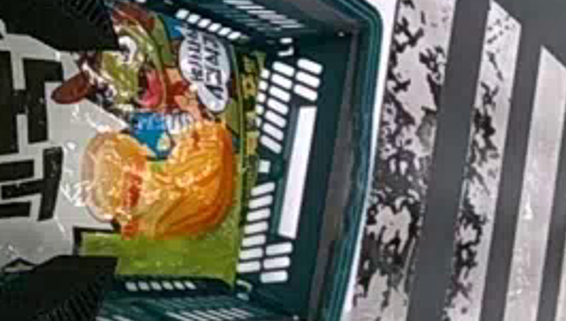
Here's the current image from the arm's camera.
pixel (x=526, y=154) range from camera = 277.3 centimetres
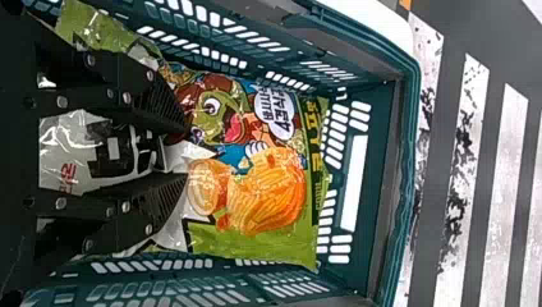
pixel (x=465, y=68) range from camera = 207.3 centimetres
